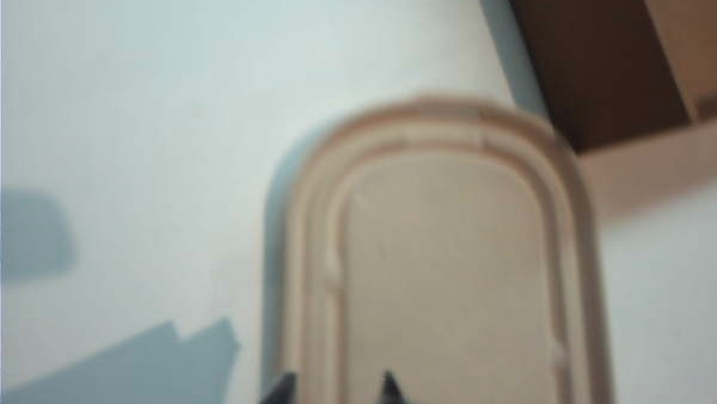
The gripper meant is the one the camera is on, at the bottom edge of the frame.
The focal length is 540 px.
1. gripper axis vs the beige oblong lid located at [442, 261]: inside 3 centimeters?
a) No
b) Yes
a
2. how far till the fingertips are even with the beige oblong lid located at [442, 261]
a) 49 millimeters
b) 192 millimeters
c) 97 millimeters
c
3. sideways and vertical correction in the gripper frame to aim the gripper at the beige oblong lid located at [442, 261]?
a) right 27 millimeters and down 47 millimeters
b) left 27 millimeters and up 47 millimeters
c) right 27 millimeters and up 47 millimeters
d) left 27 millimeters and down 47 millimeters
a
